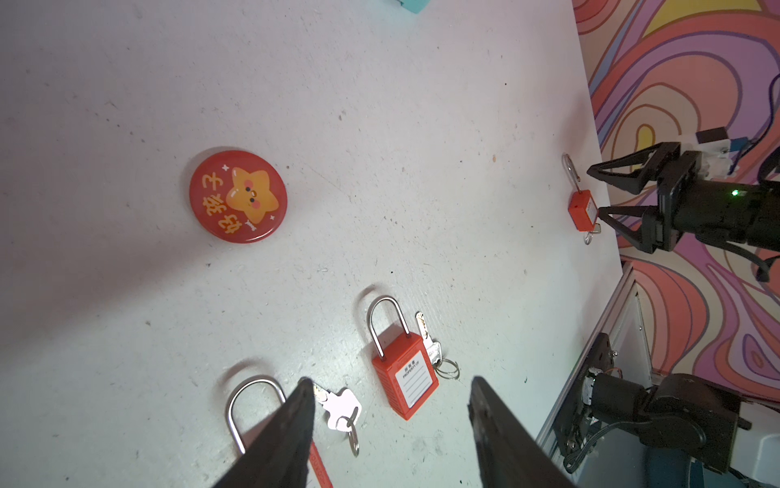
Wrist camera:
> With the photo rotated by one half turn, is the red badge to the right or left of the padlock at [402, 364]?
right
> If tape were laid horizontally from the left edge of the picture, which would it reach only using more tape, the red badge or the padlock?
the padlock
